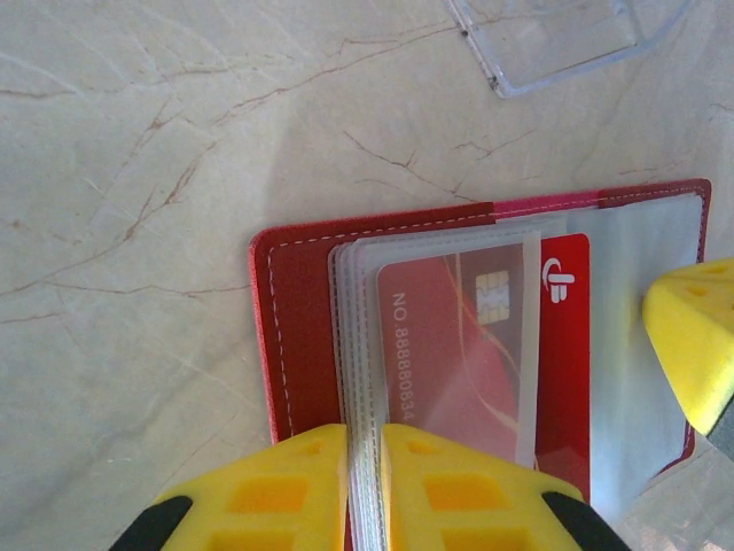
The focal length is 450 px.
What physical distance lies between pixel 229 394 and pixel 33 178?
49mm

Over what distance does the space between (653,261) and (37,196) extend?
0.159m

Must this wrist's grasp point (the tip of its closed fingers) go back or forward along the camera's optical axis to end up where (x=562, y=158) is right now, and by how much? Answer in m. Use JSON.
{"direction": "forward", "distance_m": 0.029}

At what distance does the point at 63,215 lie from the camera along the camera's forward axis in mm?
69

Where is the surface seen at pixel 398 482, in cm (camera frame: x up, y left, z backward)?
(-3.1, -0.6, -6.7)

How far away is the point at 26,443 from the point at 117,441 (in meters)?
0.013

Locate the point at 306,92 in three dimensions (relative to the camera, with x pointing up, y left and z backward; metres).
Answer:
(0.035, 0.010, -0.085)

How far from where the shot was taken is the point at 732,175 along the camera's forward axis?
167 millimetres

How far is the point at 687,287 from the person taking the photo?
12.2 cm

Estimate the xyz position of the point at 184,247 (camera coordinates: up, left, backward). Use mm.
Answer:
(5, 31, -79)

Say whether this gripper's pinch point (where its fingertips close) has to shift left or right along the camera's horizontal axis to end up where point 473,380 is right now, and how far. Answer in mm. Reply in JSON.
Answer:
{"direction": "right", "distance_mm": 24}

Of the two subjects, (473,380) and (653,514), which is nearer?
(473,380)

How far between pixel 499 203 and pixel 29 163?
96 mm

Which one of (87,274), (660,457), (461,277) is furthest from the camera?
(660,457)

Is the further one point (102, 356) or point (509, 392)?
point (509, 392)

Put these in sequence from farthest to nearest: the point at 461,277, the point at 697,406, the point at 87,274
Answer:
1. the point at 697,406
2. the point at 461,277
3. the point at 87,274

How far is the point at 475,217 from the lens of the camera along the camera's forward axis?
4.26 inches

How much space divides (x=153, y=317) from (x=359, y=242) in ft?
0.131

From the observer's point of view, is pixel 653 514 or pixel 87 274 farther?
pixel 653 514

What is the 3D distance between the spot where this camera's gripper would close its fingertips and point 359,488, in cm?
1.1

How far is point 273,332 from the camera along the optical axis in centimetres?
8.7

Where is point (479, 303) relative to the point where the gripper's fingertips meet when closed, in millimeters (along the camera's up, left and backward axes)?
(29, -25, -5)

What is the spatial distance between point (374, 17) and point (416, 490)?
86mm

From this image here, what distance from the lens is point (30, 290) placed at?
69 mm

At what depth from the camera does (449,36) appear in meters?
0.098

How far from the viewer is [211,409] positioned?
0.282 feet

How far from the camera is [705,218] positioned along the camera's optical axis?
15.9cm
